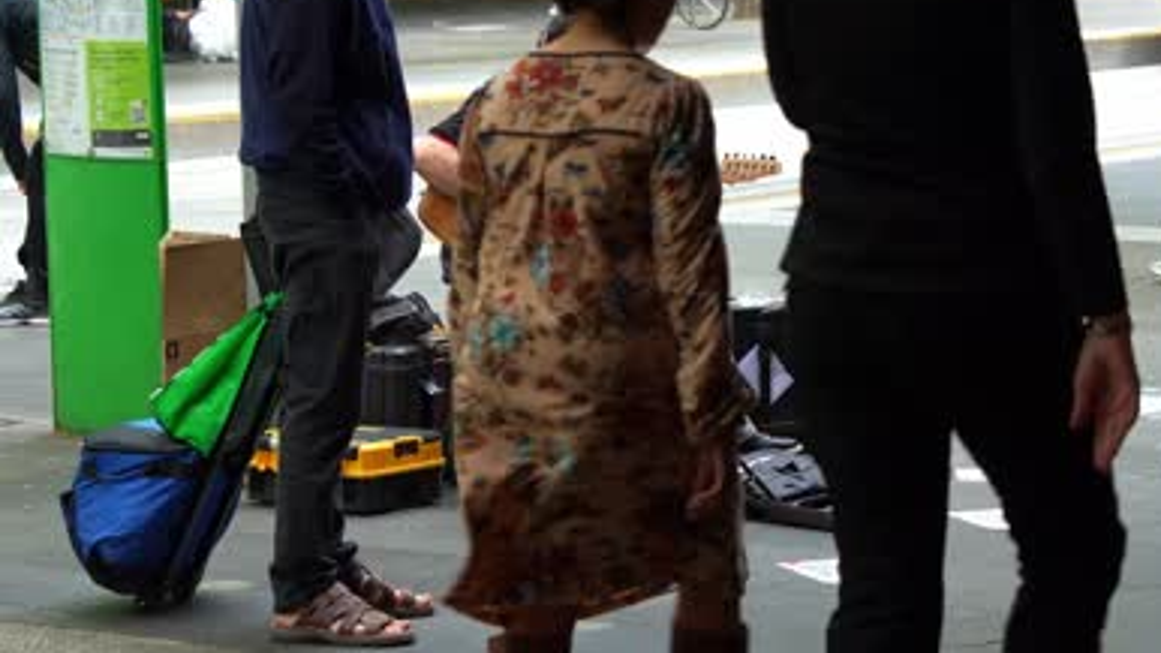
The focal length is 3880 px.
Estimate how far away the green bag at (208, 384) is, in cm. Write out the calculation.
Endpoints: (275, 292), (196, 451)
Physical size ≈ 39.9 cm
Apparent size = √((275 − 196)² + (451 − 292)²) = 178 px
Depth = focal length × physical size ÷ apparent size = 3880 × 39.9 ÷ 178 = 869.7 cm
